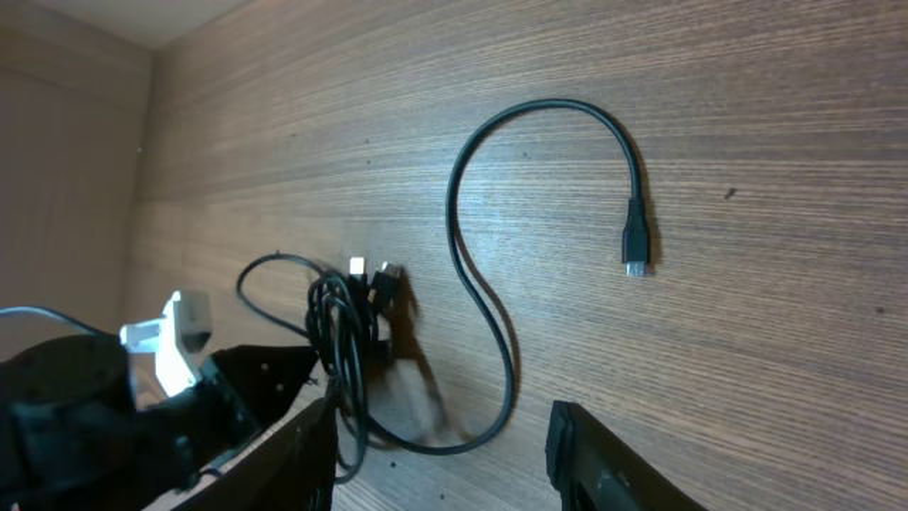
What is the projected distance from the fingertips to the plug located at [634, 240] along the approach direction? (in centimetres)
around 17.2 centimetres

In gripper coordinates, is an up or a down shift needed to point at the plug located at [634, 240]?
down

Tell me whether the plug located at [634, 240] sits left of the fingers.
no

